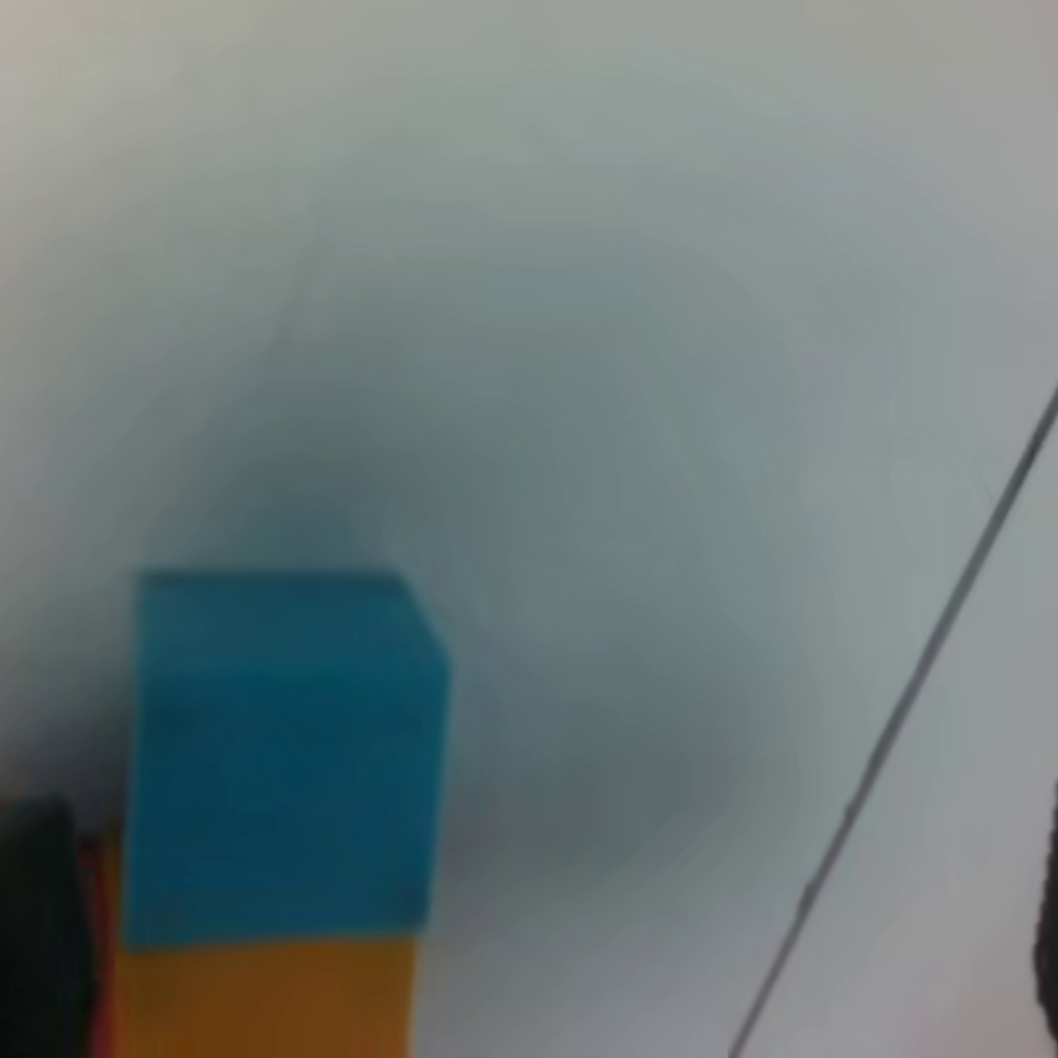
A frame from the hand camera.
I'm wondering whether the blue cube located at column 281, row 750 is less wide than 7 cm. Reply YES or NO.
YES
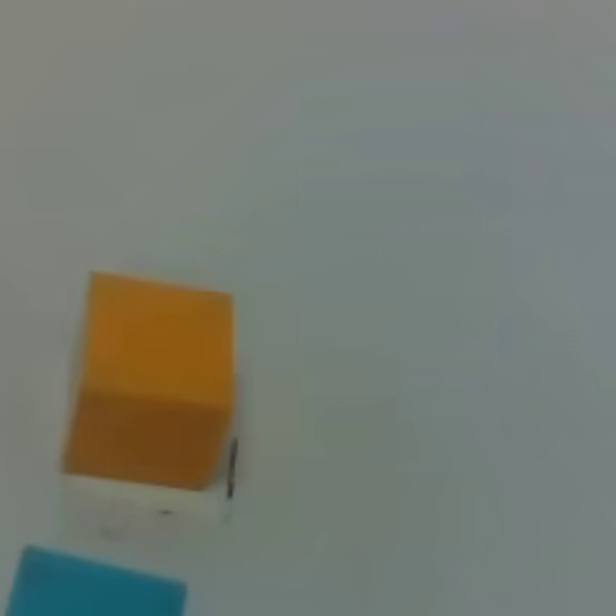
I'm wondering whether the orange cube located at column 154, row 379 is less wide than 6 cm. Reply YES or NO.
YES
